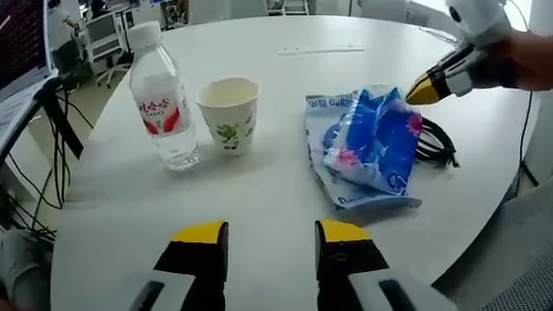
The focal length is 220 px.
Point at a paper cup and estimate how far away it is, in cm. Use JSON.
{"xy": [228, 114], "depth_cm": 22.6}
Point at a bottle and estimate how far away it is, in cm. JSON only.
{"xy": [155, 83], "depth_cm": 18.3}
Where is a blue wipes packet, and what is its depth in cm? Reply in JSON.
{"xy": [371, 144], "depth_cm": 22.8}
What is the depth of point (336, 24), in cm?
93.3
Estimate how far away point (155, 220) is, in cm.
19.7
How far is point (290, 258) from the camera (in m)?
0.173
